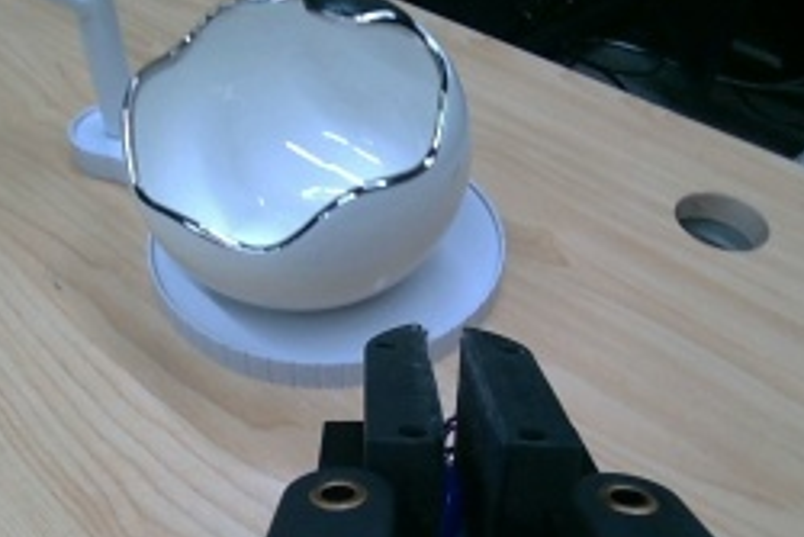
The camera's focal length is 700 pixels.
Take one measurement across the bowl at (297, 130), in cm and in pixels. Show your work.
True size ~ 12.5 cm
Opposite edges: (181, 265), (420, 26)
Apparent size = sqrt((420 - 181)**2 + (265 - 26)**2) = 338 px
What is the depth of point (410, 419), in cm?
8.4
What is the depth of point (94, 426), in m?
0.275
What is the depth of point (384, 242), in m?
0.248
